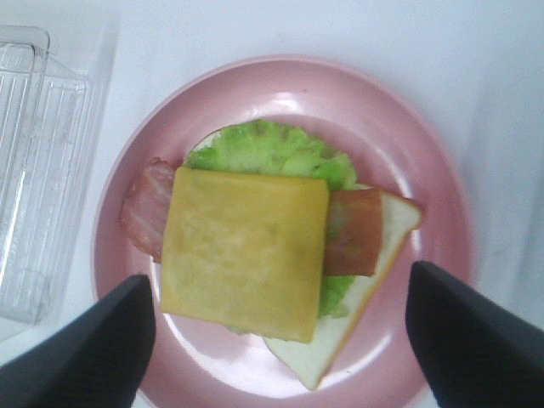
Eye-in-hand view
[request] Before grasping the bread slice at column 310, row 359, what lateral and vertical alignment move is needed?
[reply] 2.2 cm to the right, 9.0 cm down
[request] on the wrist cam picture how far up or down is the plate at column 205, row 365 from where the fingers aim
[reply] 11.6 cm down
[request] If the gripper were to line up with the plate, would it shift left or right?
[reply] left
[request] Need depth of the bread slice at column 310, row 359 from the camera.
[reply] about 22.2 cm
[request] What is the depth value of the plate?
[reply] about 25.3 cm
